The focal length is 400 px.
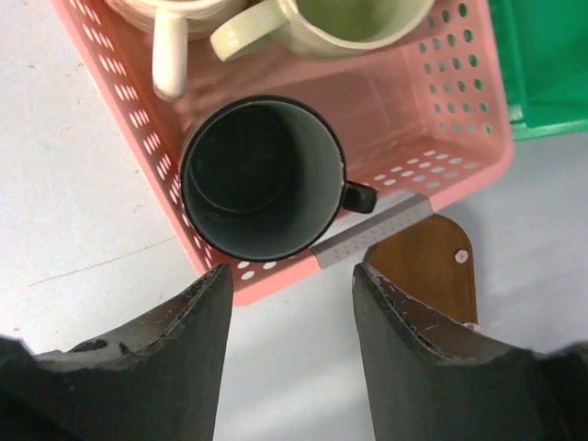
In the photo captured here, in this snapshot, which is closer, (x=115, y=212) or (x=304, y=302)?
(x=115, y=212)

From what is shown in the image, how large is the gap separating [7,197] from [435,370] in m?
0.29

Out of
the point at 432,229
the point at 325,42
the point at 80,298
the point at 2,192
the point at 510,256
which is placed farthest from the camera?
the point at 510,256

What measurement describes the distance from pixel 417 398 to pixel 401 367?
0.035ft

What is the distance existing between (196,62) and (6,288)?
0.666ft

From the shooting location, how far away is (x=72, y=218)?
0.27m

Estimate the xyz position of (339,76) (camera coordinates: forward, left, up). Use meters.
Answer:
(0.288, -0.033, 0.105)

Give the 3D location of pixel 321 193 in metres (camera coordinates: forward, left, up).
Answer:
(0.226, -0.015, 0.015)

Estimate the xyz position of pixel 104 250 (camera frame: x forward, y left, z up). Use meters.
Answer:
(0.280, 0.135, -0.021)

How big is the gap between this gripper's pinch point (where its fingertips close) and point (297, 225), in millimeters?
84

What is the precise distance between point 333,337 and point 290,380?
0.05 meters

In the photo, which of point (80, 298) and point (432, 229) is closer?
point (80, 298)

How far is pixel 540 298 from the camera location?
0.40 meters

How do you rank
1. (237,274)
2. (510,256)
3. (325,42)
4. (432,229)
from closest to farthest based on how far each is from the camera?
(325,42) → (237,274) → (432,229) → (510,256)

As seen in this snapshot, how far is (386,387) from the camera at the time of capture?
0.09 metres

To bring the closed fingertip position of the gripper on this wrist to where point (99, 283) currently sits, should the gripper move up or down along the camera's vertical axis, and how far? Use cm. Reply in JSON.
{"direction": "down", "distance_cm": 2.8}

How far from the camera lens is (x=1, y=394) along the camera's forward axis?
0.116 ft

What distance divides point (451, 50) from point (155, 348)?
259mm

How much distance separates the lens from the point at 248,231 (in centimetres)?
24.2

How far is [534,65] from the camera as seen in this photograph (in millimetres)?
322

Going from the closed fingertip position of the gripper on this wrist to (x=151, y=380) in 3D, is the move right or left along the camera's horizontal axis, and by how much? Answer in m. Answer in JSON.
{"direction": "left", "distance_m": 0.022}

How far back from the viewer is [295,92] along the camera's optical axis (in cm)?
28.3

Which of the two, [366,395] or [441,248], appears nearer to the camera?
[441,248]

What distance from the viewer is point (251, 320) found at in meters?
0.33

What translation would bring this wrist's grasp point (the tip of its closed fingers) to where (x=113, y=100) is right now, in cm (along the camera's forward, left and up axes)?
(3.0, 8.1, 7.3)

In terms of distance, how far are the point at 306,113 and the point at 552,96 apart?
0.24 meters

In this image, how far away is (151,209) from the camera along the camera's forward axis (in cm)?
28.0
